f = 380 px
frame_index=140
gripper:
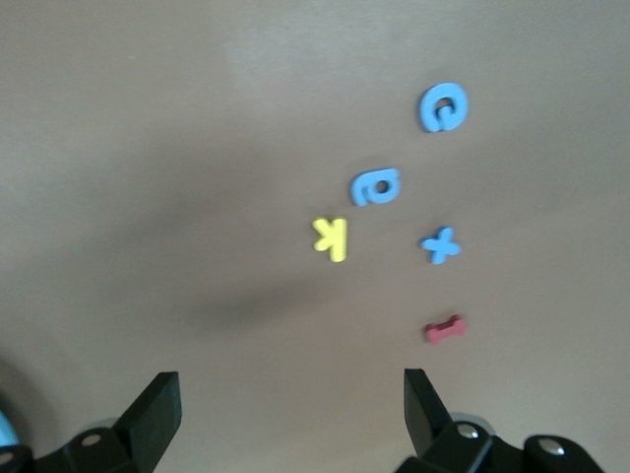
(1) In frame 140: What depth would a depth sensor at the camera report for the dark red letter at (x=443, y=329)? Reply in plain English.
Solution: The camera is separated from the dark red letter at (x=443, y=329) by 32.0 centimeters.
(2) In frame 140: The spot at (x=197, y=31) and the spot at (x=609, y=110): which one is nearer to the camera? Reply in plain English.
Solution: Of the spot at (x=197, y=31) and the spot at (x=609, y=110), the lower depth value goes to the spot at (x=197, y=31).
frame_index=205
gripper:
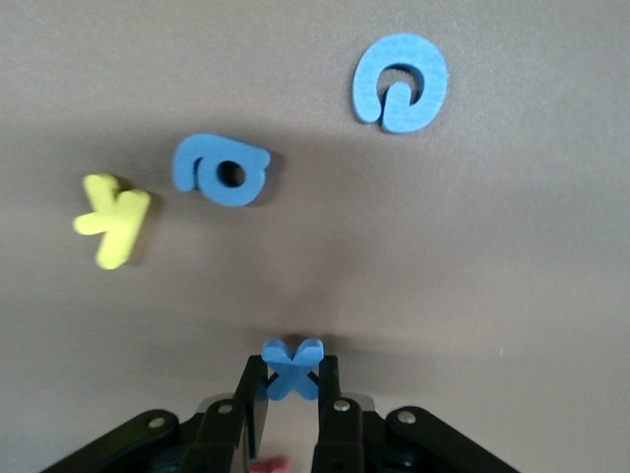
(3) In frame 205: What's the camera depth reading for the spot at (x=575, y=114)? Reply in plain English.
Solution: The distance between the camera and the spot at (x=575, y=114) comes out to 13.4 centimeters.
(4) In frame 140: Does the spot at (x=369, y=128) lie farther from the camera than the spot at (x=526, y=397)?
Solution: No
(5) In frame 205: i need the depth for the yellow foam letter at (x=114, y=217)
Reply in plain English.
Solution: The distance between the lens and the yellow foam letter at (x=114, y=217) is 14.4 centimeters.
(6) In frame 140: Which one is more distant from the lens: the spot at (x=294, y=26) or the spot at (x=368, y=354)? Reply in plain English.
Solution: Between the spot at (x=294, y=26) and the spot at (x=368, y=354), the greater distance from the camera belongs to the spot at (x=368, y=354).
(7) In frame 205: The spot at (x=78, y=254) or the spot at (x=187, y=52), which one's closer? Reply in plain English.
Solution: When the spot at (x=187, y=52) and the spot at (x=78, y=254) are compared by distance to the camera, the closer is the spot at (x=187, y=52).
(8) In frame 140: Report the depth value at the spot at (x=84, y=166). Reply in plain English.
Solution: The camera is separated from the spot at (x=84, y=166) by 24.8 centimeters.
